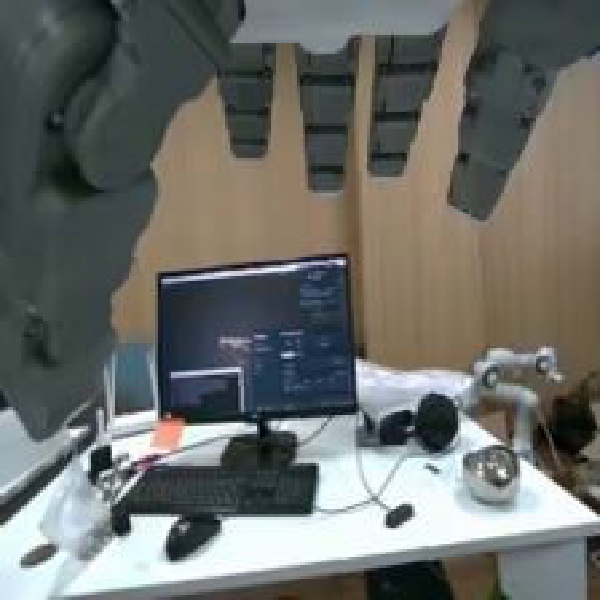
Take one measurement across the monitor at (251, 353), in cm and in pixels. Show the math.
True size ≈ 53.7 cm
Edges: (159, 359), (352, 348)
Apparent size = √((352 - 159)² + (359 - 348)²) = 193 px
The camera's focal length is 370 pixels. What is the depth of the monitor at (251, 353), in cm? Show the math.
Distance from the camera = focal length · true size / apparent size = 370 · 53.7 / 193 = 102.9 cm
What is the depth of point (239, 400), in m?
1.002
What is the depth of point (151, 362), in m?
1.322
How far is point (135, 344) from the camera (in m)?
2.357
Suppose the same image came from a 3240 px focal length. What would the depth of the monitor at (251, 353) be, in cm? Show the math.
Distance from the camera = focal length · true size / apparent size = 3240 · 53.7 / 193 = 901.5 cm
